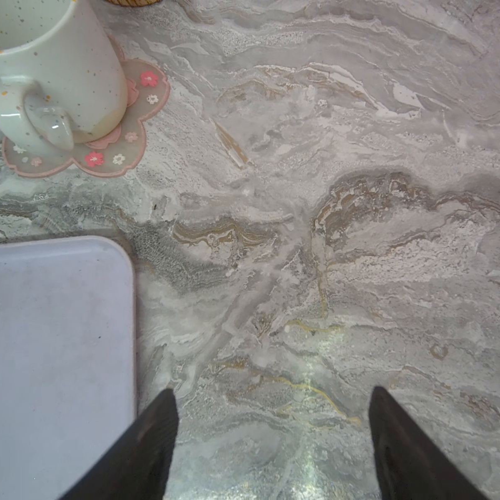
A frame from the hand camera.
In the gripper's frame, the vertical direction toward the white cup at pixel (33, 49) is up.
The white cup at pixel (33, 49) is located 0.219 m from the end effector's fingertips.
